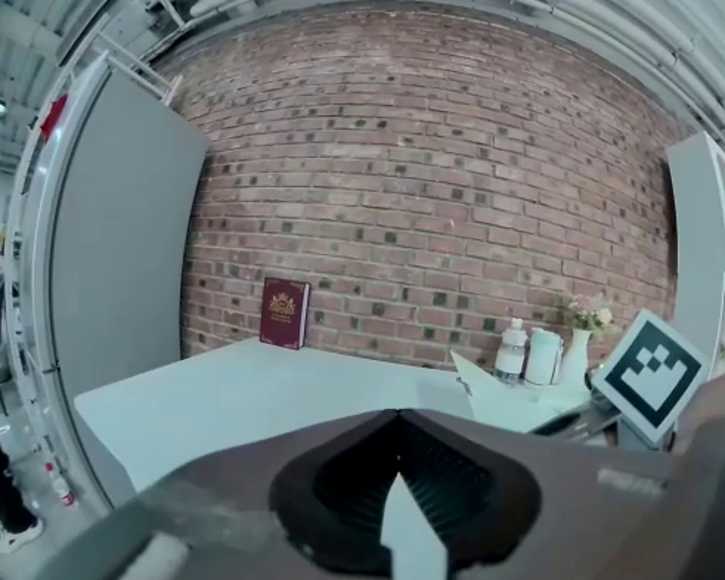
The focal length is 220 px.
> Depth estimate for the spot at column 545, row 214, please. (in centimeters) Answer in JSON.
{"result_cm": 58.8}
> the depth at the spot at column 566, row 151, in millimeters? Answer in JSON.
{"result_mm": 555}
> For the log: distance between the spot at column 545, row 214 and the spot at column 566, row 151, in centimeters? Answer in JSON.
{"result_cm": 31.1}
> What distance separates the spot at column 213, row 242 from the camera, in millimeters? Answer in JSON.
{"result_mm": 816}
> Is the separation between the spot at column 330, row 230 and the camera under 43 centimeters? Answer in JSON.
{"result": false}
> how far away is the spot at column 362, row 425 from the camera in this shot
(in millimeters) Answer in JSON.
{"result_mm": 81}
